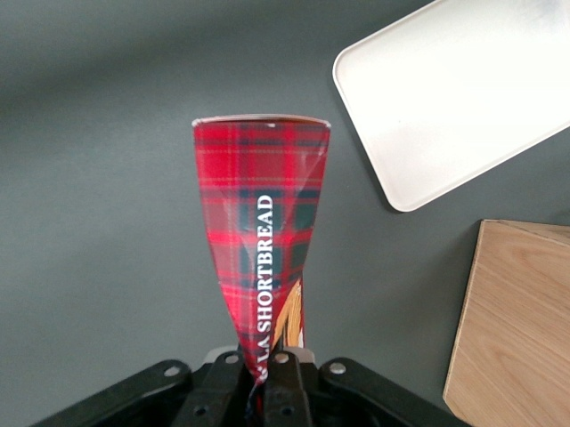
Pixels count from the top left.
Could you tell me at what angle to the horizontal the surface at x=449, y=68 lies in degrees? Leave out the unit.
1
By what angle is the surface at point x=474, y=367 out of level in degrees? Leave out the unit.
89
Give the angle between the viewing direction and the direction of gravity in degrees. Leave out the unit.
14
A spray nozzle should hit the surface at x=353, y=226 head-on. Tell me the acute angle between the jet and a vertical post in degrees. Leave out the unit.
0
